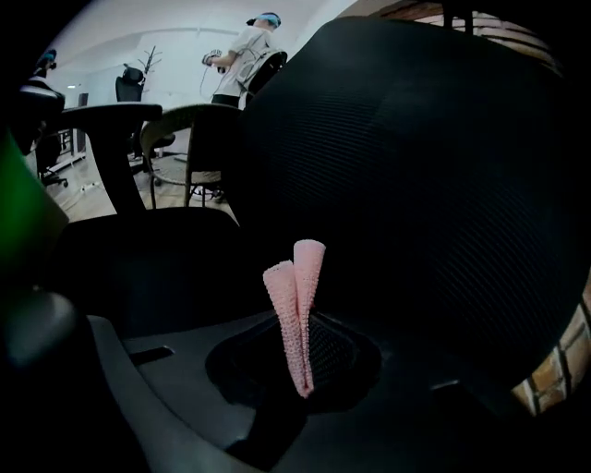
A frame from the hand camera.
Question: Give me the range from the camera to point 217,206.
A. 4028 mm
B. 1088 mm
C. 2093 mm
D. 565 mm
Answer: B.

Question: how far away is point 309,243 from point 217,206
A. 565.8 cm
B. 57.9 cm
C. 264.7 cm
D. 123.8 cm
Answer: D.

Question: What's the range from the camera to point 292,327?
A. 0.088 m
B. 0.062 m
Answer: A.

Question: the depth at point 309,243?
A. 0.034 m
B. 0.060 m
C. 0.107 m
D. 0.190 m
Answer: C.

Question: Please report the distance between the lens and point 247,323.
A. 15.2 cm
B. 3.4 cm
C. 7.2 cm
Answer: C.

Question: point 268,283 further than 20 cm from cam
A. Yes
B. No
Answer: B.

